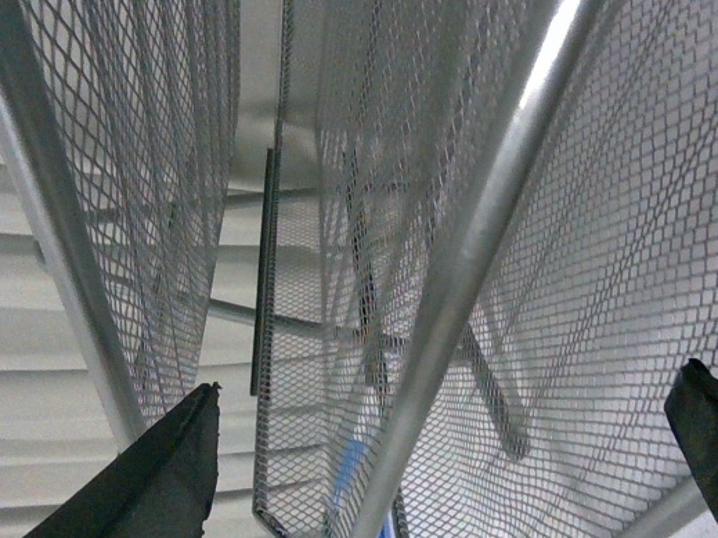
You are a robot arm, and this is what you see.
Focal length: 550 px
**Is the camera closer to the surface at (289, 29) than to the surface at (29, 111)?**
No

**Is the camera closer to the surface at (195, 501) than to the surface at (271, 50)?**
Yes

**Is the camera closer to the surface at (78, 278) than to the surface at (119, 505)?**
No

